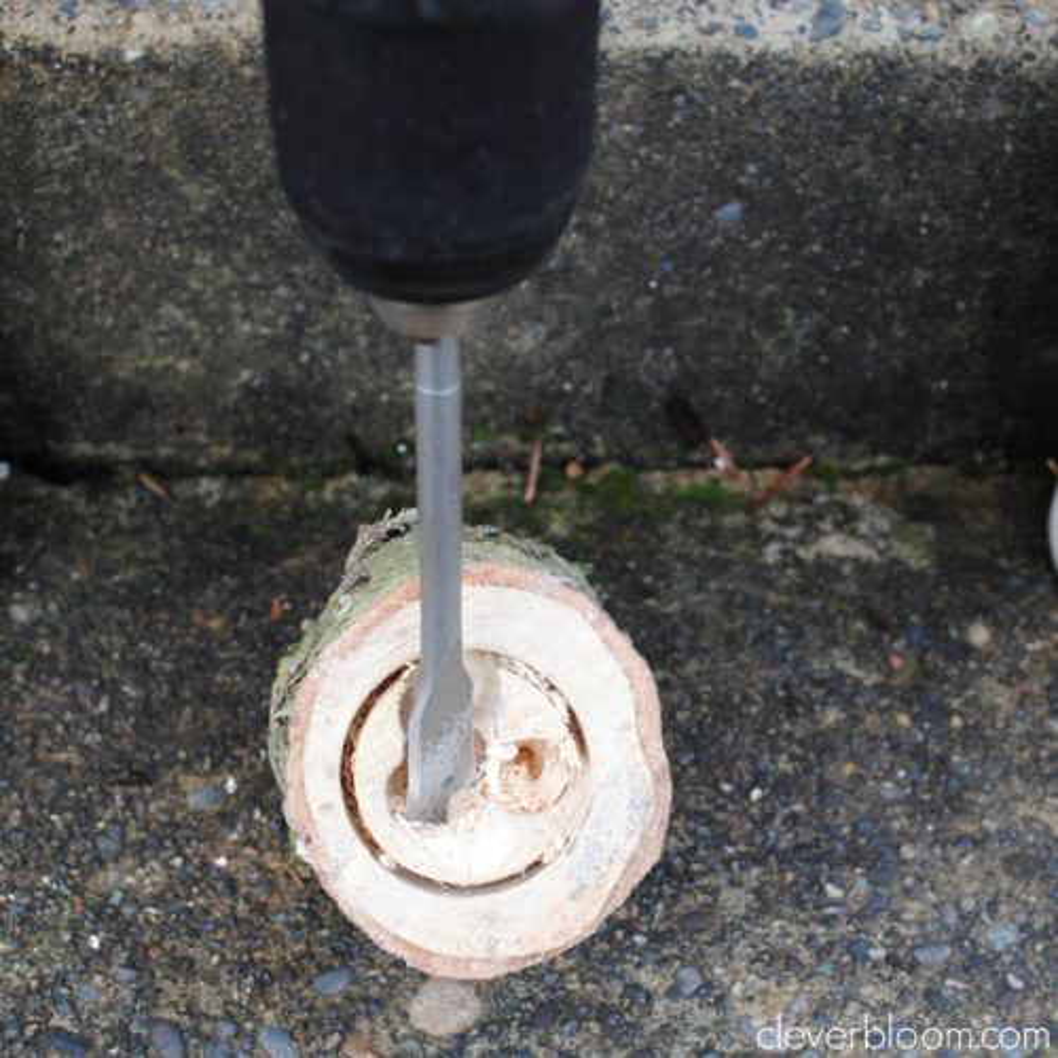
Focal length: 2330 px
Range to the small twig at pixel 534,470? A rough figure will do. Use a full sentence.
The small twig at pixel 534,470 is at a depth of 26 inches.
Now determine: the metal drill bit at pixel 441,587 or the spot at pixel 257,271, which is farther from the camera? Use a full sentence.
Between the metal drill bit at pixel 441,587 and the spot at pixel 257,271, the one lying at greater depth is the spot at pixel 257,271.
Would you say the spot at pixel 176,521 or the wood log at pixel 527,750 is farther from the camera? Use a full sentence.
Measured from the camera, the farther of the spot at pixel 176,521 and the wood log at pixel 527,750 is the spot at pixel 176,521.
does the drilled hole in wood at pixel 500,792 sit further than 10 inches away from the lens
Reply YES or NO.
YES
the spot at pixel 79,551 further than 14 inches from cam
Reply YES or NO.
YES
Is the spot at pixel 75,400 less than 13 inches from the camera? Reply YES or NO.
NO
